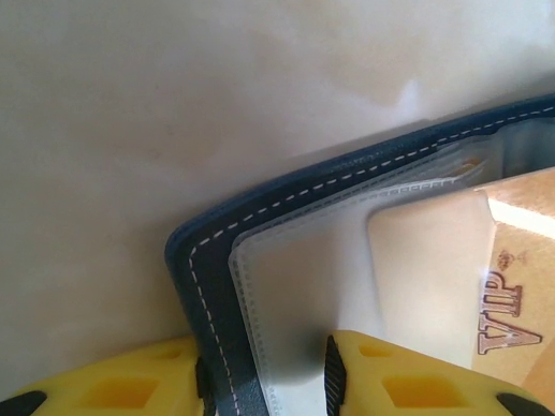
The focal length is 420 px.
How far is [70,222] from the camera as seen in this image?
67mm

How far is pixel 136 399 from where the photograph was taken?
7.1cm

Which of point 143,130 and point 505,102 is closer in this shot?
point 143,130

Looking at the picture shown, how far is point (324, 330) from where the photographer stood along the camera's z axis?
91 mm

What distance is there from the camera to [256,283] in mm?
80

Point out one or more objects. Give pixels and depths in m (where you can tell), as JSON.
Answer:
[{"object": "clear sleeves", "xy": [295, 287]}, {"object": "card holder", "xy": [204, 266], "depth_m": 0.075}, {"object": "gold card", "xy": [531, 223], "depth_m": 0.085}]

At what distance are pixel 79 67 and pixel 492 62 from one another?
77 millimetres

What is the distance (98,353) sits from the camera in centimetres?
8.1

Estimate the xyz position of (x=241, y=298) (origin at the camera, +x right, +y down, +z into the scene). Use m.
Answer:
(-0.007, 0.017, 0.080)

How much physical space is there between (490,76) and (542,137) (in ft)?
0.058

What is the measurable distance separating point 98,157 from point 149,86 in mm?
13

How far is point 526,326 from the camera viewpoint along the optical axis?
0.333 ft

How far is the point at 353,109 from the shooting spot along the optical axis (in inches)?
3.06

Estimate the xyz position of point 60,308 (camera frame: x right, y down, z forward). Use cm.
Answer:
(-3.8, 1.8, 7.3)

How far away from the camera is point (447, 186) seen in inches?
3.31

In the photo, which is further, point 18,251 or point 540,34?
point 540,34

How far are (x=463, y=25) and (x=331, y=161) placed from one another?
3.6cm
